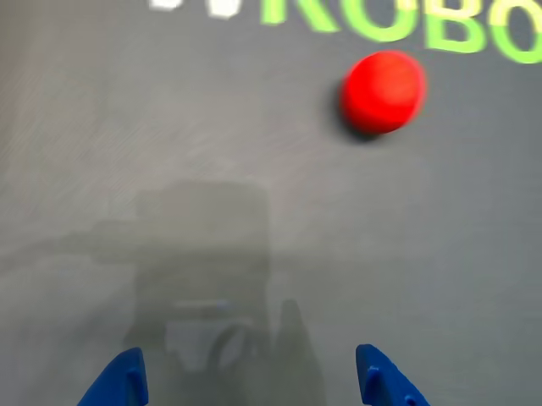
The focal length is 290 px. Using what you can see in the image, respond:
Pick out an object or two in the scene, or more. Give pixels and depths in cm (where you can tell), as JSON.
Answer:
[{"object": "green lettering", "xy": [440, 25], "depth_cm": 16.0}, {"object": "red ball", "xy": [383, 92]}]

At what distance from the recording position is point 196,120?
132 mm

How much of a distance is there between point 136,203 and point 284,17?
0.114 m

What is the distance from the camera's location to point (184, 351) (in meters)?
0.121

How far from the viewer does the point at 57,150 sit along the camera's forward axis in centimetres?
12.2

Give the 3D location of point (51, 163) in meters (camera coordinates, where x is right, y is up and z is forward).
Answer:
(-0.090, 0.018, 0.121)

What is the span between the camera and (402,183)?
0.474 feet

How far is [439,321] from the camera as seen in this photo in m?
0.138

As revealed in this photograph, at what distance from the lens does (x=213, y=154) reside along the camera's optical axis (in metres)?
0.132

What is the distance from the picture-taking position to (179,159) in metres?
0.129

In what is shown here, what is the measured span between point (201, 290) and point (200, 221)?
0.029m

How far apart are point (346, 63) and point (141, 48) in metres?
0.098

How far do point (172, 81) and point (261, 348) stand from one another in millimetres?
123

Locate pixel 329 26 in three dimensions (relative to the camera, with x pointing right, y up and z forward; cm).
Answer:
(3.1, 9.1, 14.9)

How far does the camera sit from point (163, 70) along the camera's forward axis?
133 mm
